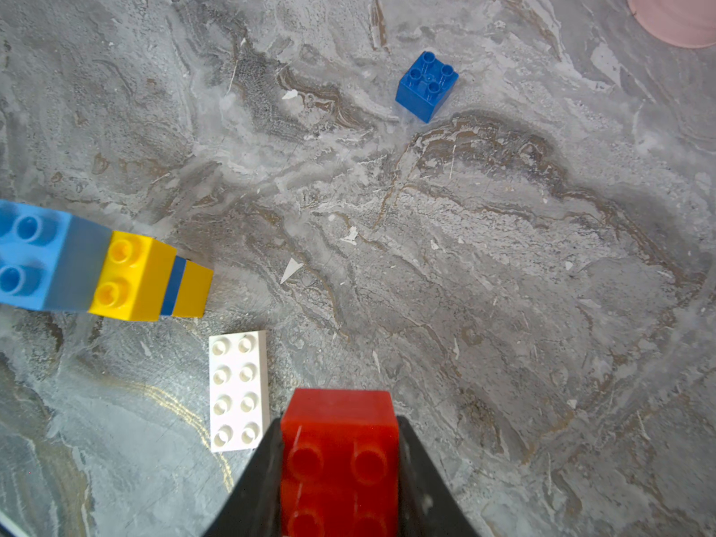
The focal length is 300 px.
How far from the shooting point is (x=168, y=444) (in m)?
0.19

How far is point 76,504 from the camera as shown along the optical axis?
0.603 ft

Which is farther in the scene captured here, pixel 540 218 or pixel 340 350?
pixel 540 218

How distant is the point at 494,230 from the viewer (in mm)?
228

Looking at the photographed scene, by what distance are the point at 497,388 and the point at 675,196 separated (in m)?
0.19

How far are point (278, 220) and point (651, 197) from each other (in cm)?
28.1

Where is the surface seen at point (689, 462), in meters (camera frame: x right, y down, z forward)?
(0.214, 0.117, 0.209)

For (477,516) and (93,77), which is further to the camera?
(93,77)

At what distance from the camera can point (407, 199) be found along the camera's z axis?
228 millimetres

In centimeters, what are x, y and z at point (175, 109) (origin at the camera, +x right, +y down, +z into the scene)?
(-14.7, -12.0, 23.3)

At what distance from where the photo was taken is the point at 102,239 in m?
0.11

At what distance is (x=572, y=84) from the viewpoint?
0.25 meters

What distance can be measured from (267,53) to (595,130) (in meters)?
0.27

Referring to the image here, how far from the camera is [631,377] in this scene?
0.22 m

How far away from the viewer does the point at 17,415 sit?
0.625 ft

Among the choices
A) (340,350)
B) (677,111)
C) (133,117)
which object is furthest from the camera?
(677,111)

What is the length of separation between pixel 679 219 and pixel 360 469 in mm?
297
